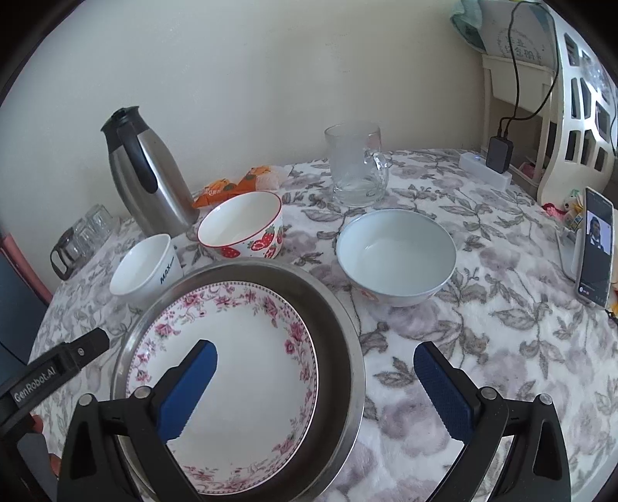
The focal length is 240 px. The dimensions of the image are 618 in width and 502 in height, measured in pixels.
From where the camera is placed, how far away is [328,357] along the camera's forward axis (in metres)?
0.148

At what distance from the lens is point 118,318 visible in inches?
11.27

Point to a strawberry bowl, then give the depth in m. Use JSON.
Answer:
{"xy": [243, 226], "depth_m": 0.338}

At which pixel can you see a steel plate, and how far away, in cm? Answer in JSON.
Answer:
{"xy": [340, 332], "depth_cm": 15.5}

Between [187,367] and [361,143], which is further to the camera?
[361,143]

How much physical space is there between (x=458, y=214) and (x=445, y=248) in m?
0.142

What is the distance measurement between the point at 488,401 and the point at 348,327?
0.352 ft

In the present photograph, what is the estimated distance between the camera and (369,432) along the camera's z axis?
154 millimetres

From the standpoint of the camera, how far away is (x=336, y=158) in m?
0.306

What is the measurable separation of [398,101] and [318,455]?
0.632 metres

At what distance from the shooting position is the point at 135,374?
0.162 m

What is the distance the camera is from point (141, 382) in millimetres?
163

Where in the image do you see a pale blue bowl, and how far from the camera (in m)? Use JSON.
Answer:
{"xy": [396, 257], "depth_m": 0.240}

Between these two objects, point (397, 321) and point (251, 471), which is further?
point (397, 321)

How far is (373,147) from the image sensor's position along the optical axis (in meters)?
0.279

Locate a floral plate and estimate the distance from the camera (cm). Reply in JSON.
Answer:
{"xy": [240, 371], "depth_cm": 18.3}

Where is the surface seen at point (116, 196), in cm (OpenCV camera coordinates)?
(-61.7, -23.8, 52.3)

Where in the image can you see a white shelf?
(572,116)

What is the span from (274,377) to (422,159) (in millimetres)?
499

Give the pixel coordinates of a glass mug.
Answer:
(357,170)

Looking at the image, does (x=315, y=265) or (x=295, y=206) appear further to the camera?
(x=295, y=206)

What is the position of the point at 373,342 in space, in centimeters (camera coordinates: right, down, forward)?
(5.5, 6.4, 20.7)

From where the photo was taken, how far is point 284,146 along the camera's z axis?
510 mm
